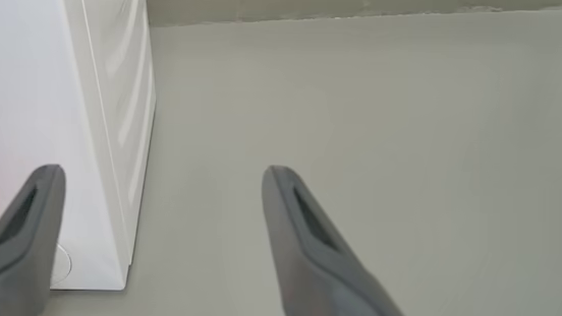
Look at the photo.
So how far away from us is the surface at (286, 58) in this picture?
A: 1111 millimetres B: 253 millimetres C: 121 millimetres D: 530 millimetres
A

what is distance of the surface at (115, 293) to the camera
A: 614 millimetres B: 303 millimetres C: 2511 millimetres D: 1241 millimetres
A

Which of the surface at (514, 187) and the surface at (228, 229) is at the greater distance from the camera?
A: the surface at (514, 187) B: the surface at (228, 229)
A

